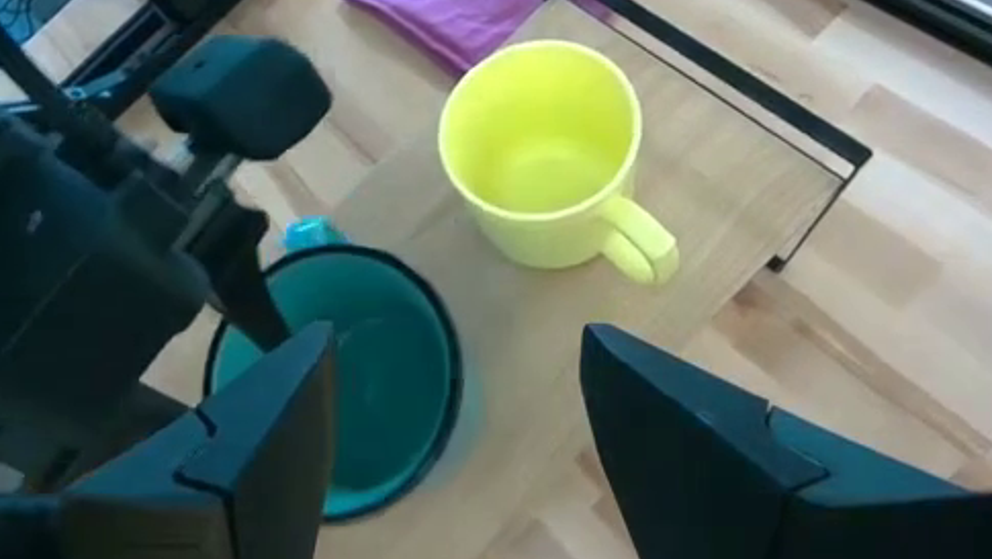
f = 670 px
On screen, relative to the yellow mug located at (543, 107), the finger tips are lower.
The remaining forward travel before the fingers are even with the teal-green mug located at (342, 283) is 16.8 cm.
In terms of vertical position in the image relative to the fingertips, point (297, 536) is further down.
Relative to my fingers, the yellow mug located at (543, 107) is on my right.
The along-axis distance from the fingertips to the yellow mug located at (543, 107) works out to 22.6 cm.
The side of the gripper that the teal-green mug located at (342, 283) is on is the left.
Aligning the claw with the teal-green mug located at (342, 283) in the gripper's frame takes 4.3 cm left and 6.3 cm down.
